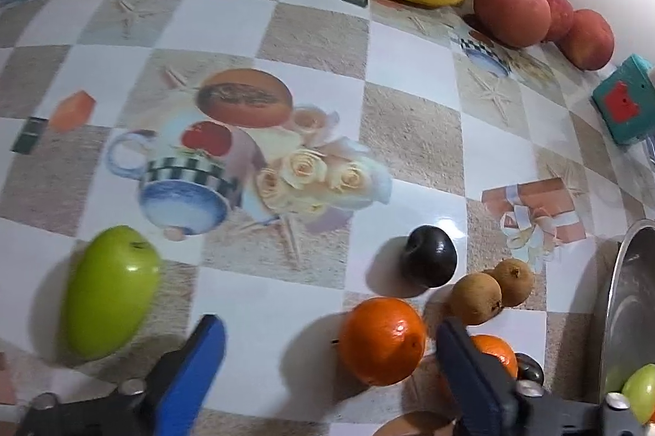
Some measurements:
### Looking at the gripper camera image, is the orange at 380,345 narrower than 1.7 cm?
No.

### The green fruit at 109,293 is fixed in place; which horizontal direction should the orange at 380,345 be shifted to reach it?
Left.

